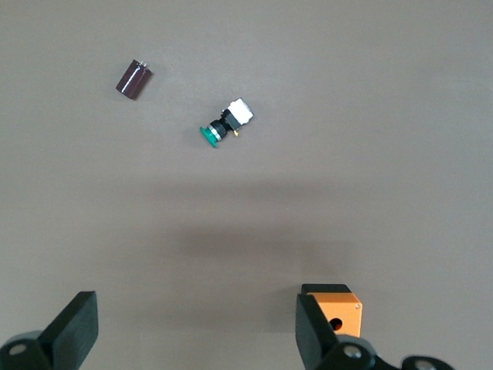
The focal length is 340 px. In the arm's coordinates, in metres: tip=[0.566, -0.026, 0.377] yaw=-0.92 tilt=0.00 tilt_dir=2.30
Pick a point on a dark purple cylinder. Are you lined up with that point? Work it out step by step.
Dark purple cylinder: at (135, 79)
Spot straight below the gripper: (213, 187)
Error right in the image ~ -0.110 m
Error up in the image ~ 0.166 m
Image right, in the arm's axes = (cos(yaw), sin(yaw)) = (cos(-0.92), sin(-0.92)) = (0.606, -0.796)
Image up, in the arm's axes = (-sin(yaw), cos(yaw)) = (0.796, 0.606)
Move = error right * image right + error up * image up = -0.110 * (0.606, -0.796) + 0.166 * (0.796, 0.606) = (0.065, 0.188) m
New position = tip + move = (0.566, -0.026) + (0.065, 0.188) = (0.631, 0.162) m
Length of the move = sqrt(0.065**2 + 0.188**2) = 0.199 m
Lined up (within 0.02 m)? 0.199 >= 0.02, so no
